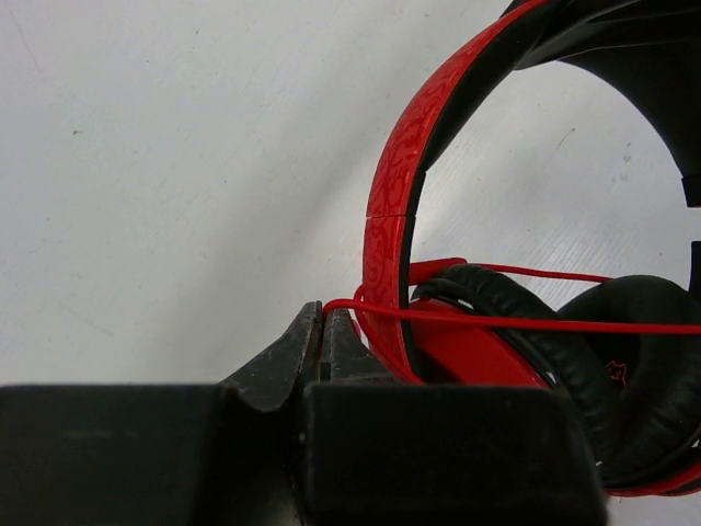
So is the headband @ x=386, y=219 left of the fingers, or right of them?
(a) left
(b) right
(b) right
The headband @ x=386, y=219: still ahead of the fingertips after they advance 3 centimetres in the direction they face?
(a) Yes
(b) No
(b) No
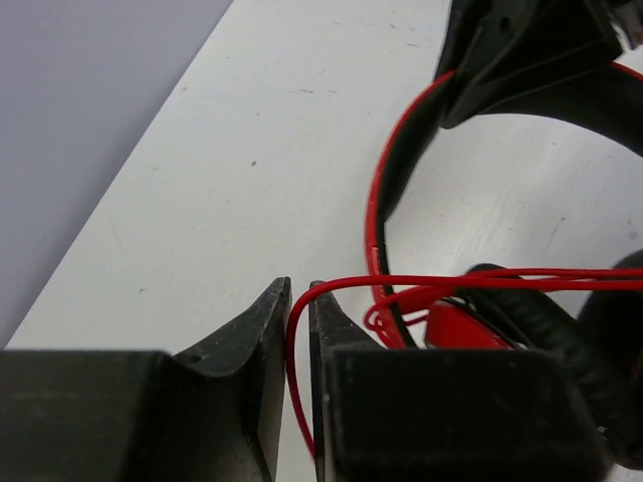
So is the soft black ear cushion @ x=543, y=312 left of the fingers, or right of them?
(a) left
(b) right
(b) right
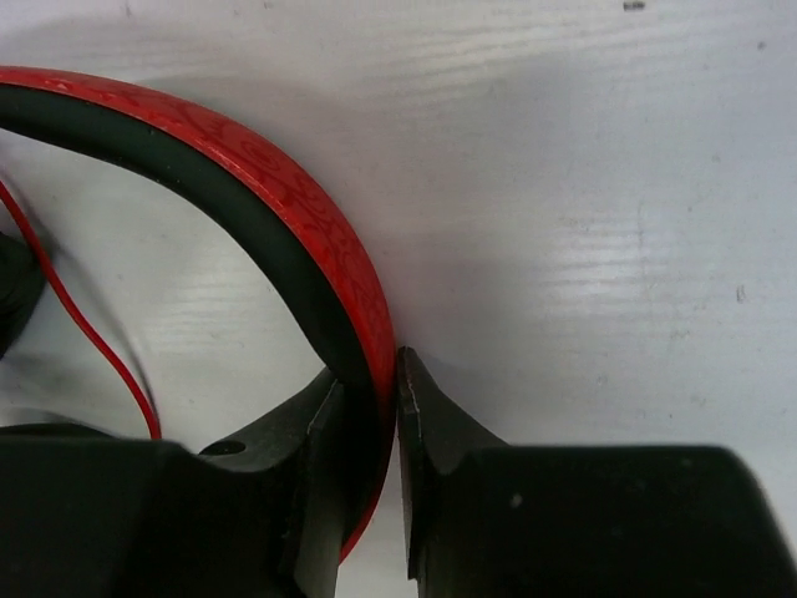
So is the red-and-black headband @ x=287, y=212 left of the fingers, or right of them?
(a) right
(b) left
(b) left
